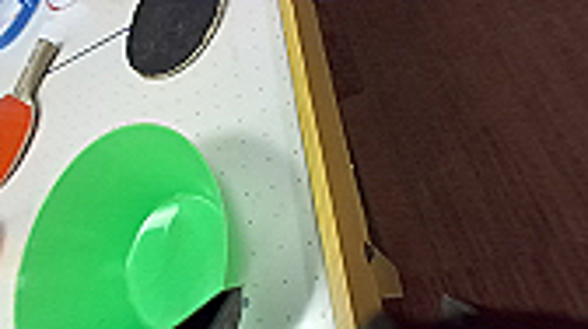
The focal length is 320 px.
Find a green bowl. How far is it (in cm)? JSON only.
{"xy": [120, 232], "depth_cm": 28.8}
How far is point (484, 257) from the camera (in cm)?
81.1
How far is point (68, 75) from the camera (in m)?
0.457
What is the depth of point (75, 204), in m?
0.264
